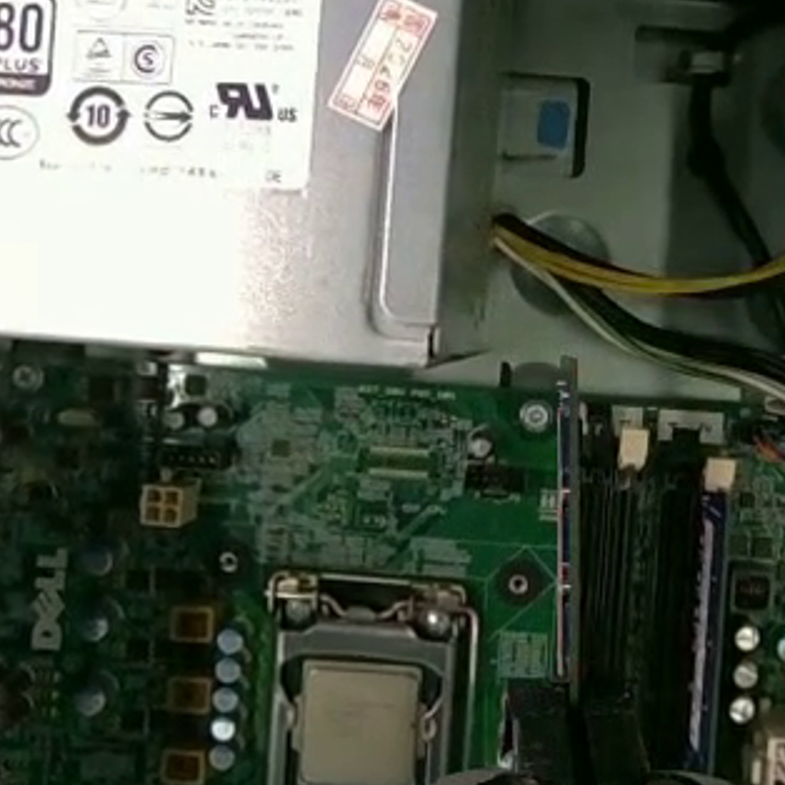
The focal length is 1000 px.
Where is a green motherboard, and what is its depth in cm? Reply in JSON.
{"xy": [203, 598], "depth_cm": 25.3}
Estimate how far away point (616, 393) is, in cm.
25.9
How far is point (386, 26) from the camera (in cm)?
11.3
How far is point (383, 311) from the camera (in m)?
0.113
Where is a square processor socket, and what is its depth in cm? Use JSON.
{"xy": [358, 721], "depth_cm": 24.8}
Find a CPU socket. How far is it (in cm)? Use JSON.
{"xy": [376, 648], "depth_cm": 24.9}
